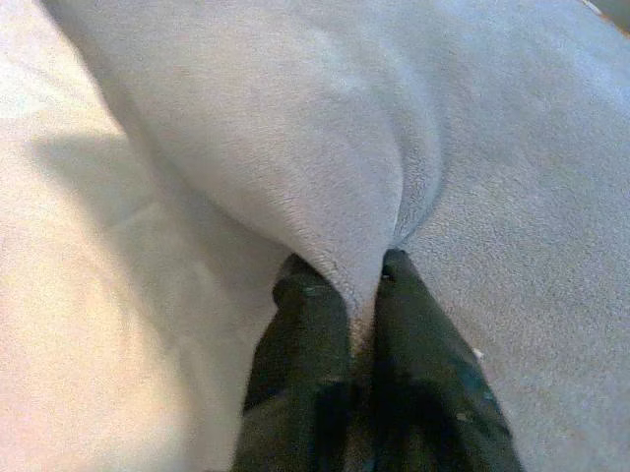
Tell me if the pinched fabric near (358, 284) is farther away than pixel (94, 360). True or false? false
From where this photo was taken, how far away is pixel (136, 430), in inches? roughly 7.5 in
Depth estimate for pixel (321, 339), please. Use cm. roughly 6.2 cm
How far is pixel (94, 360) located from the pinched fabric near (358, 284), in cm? roughly 18.8 cm
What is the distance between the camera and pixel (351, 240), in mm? roughly 74 mm
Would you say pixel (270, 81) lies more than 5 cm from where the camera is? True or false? true
